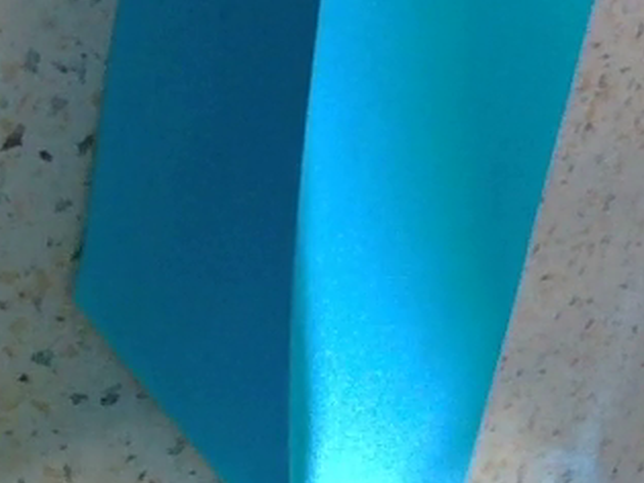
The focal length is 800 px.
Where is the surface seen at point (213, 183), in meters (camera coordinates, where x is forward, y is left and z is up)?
(0.091, 0.012, 0.007)

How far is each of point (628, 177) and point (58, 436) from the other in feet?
0.474

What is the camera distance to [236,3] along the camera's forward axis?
87 mm

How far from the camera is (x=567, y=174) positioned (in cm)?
17.3

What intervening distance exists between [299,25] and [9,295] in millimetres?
47

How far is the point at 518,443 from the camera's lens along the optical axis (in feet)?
0.627

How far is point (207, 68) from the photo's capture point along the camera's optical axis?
0.293 feet

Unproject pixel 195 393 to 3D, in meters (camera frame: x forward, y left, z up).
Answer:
(0.098, 0.016, -0.019)

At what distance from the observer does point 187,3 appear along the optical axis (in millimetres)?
90

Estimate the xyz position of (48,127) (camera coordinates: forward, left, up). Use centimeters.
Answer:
(9.3, 3.2, 1.3)

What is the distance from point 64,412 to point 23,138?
0.037 m

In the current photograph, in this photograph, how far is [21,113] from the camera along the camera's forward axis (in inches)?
3.55

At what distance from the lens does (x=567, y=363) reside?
0.196 metres

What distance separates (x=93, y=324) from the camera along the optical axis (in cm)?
10.3

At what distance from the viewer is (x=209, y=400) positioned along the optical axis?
0.097m
